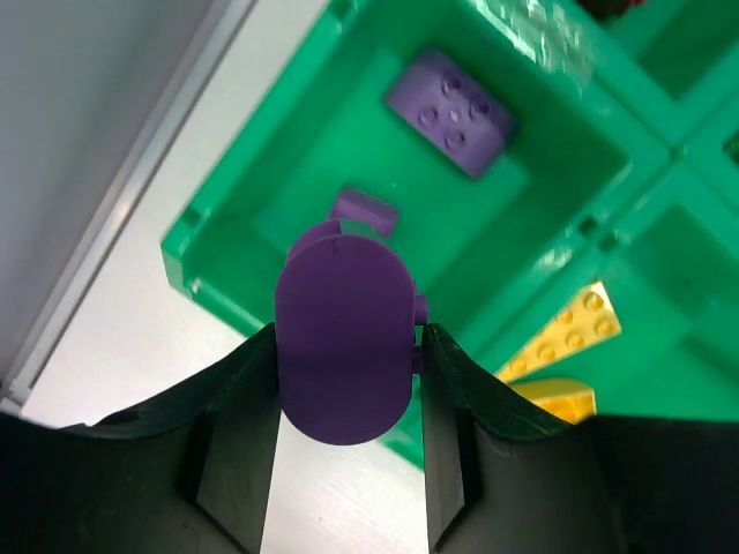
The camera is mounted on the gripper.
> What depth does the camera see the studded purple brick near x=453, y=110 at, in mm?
Roughly 199 mm.
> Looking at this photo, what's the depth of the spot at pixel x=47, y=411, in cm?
29 cm.
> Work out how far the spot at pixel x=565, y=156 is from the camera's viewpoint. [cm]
18 cm, roughly.
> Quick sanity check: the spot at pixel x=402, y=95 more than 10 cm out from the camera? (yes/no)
Yes
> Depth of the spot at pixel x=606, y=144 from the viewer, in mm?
Roughly 152 mm.
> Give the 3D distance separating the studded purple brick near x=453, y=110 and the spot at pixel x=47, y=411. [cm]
About 31 cm apart.
